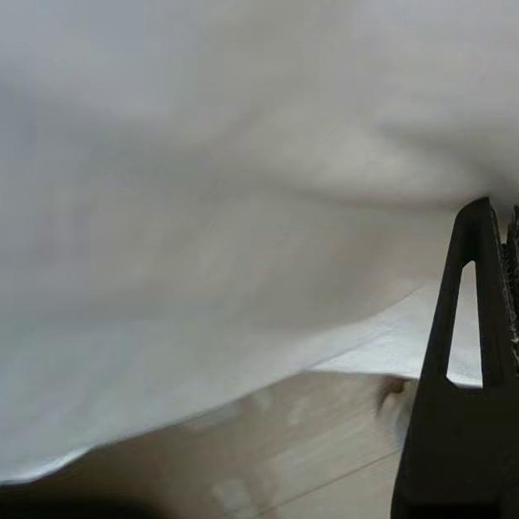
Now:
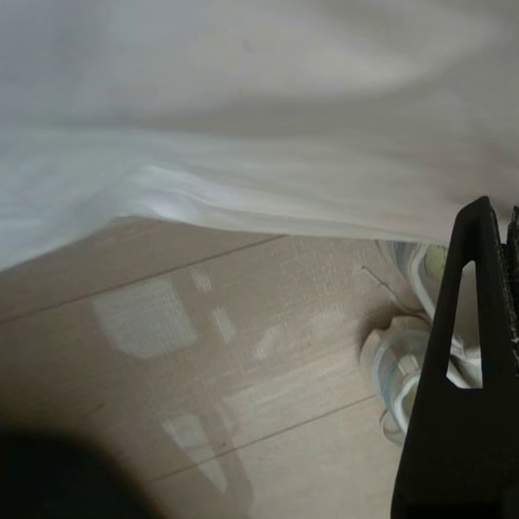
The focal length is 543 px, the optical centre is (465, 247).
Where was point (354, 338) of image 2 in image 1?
[373, 402]
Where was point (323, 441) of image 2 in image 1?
[351, 498]
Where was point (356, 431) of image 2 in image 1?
[380, 487]
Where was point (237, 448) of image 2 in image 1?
[276, 507]
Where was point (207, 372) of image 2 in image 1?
[248, 440]
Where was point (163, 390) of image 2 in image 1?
[212, 458]
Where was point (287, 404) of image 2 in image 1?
[318, 464]
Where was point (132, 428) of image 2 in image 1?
[186, 493]
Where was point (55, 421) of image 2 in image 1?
[123, 490]
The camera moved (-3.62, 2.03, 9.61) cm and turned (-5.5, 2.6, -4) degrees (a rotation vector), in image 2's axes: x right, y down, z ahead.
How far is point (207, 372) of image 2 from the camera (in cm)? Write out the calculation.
Match in image 1: (248, 440)
Lens distortion: small
Without the rotation = (248, 440) rotated by (5.5, -2.6, 4) degrees = (214, 370)
Disparity in x = 214 - 207 = 7 px, too small to triangulate
Estimated depth ≈ 57.9 cm
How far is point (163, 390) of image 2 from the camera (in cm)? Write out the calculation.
Match in image 1: (212, 458)
Lens distortion: small
Without the rotation = (212, 458) rotated by (5.5, -2.6, 4) degrees = (177, 385)
Disparity in x = 177 - 163 = 14 px
Pixels from centre = 177 - 465 = -288 px
Depth = (focal length × move right - pixels from centre × move ahead) / disparity = (543 × (-3.62) - (-288) × 9.61) / 14 = (-1965.66 - (-2767.68)) / 14 = 802.02 / 14 = 57.3 cm
